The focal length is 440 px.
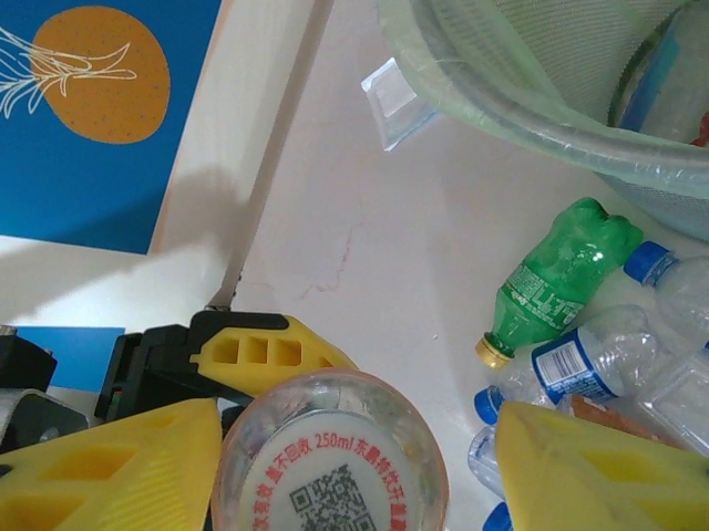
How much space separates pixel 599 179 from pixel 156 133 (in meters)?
0.551

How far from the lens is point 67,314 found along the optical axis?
0.610 meters

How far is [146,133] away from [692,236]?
0.621 m

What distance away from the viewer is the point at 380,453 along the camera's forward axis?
0.092m

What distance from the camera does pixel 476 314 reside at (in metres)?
0.435

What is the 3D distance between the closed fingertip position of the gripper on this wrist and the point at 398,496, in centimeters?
1.9

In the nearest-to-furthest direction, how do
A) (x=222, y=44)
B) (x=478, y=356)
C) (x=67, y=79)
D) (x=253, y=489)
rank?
(x=253, y=489), (x=478, y=356), (x=67, y=79), (x=222, y=44)

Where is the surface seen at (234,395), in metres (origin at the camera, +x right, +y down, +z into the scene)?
(-0.050, 0.055, 0.184)

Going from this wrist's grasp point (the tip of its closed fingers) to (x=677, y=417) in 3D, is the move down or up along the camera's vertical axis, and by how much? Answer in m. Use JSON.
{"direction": "down", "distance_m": 0.065}

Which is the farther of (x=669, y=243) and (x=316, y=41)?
(x=316, y=41)

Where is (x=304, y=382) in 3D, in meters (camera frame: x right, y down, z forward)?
(-0.011, 0.028, 0.103)

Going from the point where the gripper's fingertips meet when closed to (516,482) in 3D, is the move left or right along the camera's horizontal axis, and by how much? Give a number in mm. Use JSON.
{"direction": "right", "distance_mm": 29}

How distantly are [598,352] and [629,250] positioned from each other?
3.20 inches

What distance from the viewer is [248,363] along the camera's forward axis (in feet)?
0.550

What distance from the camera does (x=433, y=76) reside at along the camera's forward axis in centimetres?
15.6

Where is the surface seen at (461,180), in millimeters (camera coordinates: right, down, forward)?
(116, -91, 465)

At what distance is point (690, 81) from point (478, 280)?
0.753 feet

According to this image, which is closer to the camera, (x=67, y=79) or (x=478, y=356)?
(x=478, y=356)

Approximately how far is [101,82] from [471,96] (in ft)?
1.824

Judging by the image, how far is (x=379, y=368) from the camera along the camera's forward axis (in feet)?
1.654

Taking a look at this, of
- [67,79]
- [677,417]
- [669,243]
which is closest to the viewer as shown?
[677,417]

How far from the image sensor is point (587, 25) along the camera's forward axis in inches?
11.50

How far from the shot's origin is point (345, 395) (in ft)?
0.338

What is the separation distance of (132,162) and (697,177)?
638 millimetres

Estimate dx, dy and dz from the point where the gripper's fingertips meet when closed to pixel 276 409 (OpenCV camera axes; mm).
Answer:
(-18, -1, 4)

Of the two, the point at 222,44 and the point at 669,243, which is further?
the point at 222,44

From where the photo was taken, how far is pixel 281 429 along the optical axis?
9.2cm
